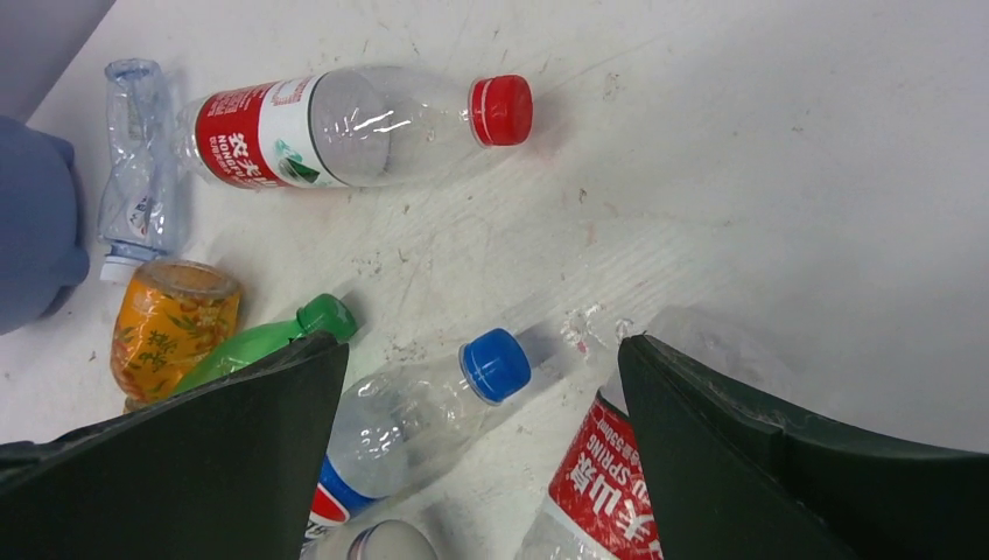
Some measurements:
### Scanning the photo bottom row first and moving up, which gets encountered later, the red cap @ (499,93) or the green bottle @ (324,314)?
the red cap

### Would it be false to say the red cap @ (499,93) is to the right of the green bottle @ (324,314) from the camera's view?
no

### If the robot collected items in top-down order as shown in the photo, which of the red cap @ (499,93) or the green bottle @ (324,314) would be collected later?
the green bottle

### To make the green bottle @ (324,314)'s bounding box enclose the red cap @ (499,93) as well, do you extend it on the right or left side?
right

